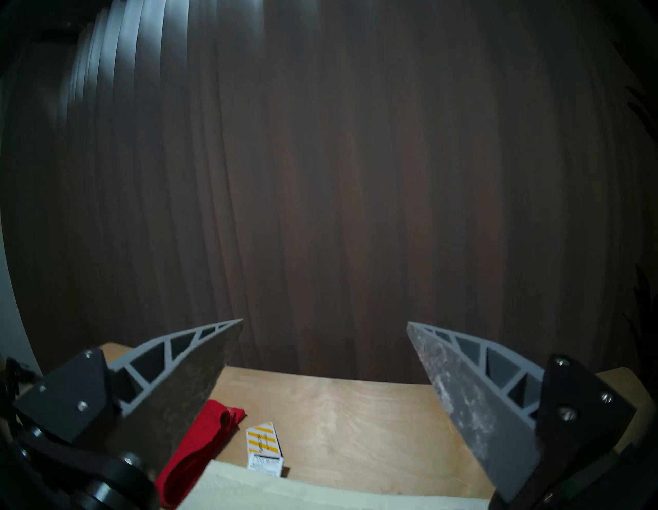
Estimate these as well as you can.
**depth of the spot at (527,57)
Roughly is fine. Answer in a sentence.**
The spot at (527,57) has a depth from the camera of 61 cm.

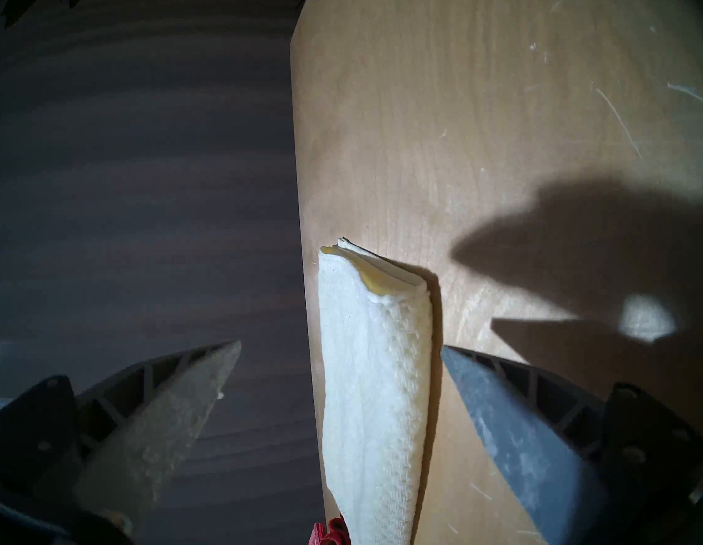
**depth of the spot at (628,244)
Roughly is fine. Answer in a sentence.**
The spot at (628,244) has a depth from the camera of 7 cm.

